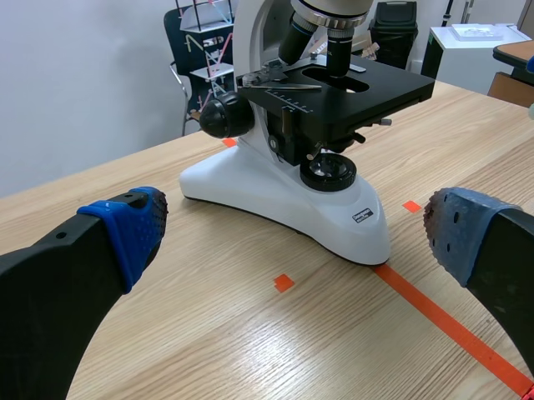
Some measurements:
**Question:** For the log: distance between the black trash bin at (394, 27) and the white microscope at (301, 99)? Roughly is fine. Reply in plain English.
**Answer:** Best guess: 1968 millimetres.

